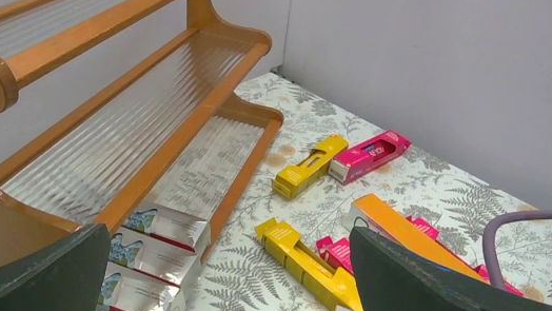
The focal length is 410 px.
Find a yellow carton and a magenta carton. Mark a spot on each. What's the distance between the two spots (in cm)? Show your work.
Yellow carton: at (293, 180), depth ≈ 60.5 cm
Magenta carton: at (360, 159), depth ≈ 65.6 cm
Difference across the image ≈ 12.0 cm
Depth difference = 65.6 - 60.5 = 5.1 cm
Total distance = √(difference across the image² + depth difference²) = √(12.0² + 5.1²) = 13.0 cm
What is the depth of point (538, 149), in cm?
65.3
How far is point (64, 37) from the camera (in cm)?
30.4
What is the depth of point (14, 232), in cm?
34.8
